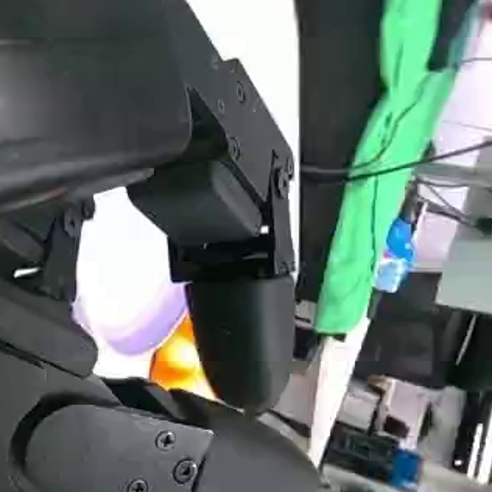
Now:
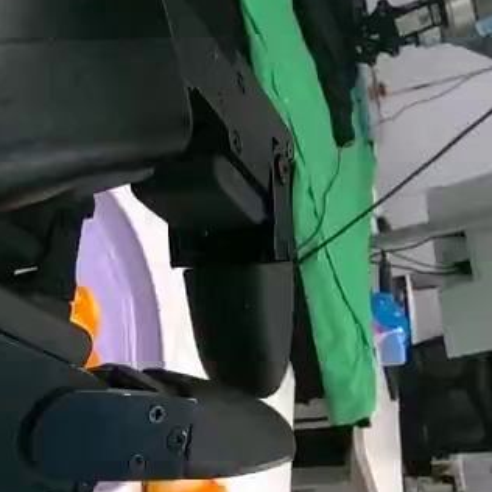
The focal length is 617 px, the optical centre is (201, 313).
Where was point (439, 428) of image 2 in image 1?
[391, 350]
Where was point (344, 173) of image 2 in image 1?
[423, 102]
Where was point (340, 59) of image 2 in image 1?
out of view
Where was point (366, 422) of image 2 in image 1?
[342, 337]
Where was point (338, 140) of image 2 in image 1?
[431, 65]
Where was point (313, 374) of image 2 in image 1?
[316, 281]
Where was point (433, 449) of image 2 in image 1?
[380, 369]
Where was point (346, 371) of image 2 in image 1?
[345, 290]
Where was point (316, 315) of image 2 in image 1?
[342, 232]
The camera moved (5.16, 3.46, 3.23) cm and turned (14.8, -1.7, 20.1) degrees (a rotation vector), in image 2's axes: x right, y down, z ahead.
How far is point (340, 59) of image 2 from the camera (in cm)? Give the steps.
In image 1: out of view, so can't triangulate
Estimated depth: about 96.1 cm
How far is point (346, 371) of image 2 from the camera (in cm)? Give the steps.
In image 1: (345, 290)
Lens distortion: small
With the camera's turn undone = (345, 290) rotated by (-14.8, 1.7, -20.1) degrees = (377, 396)
Parallax in x = 377 - 346 = 31 px
Pixels from centre = 377 - 201 = 176 px
Depth = (focal length * move right - pixels from centre * move ahead) / parallax = (617 * 5.16 - 176 * 3.23) / 31 = (3183.72 - 568.48) / 31 = 2615.24 / 31 = 84.4 cm
